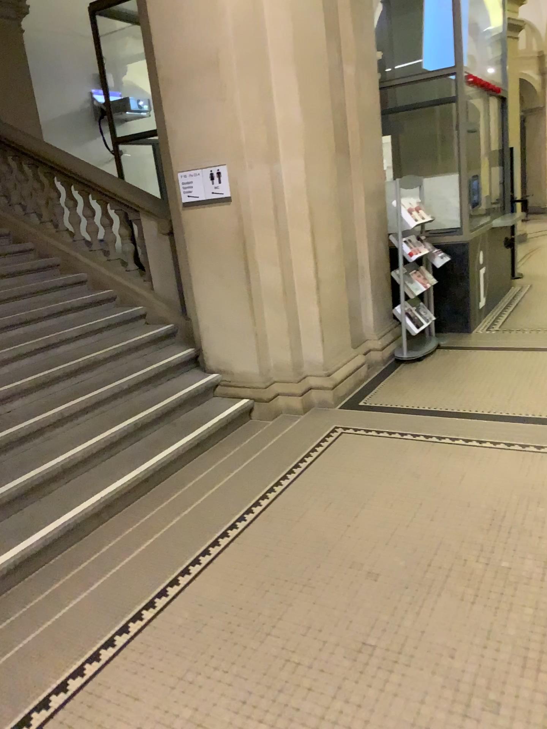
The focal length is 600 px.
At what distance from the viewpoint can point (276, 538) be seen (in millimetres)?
2887

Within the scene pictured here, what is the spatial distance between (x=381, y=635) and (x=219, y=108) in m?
3.36

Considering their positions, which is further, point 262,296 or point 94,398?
point 262,296

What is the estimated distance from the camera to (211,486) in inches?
138

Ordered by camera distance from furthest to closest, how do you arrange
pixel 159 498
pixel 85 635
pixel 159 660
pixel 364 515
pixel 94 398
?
pixel 94 398 → pixel 159 498 → pixel 364 515 → pixel 85 635 → pixel 159 660

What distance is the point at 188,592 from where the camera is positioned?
256 centimetres

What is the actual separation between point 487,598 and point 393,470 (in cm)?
116

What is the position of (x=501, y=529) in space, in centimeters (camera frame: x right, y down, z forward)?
(104, 78, 273)

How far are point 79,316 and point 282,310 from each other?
1.72 m

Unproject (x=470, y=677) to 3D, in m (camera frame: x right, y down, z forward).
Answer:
(0.64, 1.04, 1.95)

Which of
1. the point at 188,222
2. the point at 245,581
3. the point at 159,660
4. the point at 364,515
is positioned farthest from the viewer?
the point at 188,222

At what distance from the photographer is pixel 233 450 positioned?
157 inches

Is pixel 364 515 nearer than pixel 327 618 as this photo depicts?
No

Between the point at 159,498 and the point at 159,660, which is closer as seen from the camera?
the point at 159,660

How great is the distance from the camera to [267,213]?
435 centimetres

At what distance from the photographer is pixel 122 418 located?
13.0 ft

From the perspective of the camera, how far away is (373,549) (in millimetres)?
2703

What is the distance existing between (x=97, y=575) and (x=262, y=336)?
2.17 meters

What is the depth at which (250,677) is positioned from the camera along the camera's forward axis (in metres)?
2.06

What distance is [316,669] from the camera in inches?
81.3

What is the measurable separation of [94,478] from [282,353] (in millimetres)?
1722

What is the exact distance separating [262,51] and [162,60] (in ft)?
2.23

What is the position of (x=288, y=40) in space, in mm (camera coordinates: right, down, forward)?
(104, -2124, 4051)
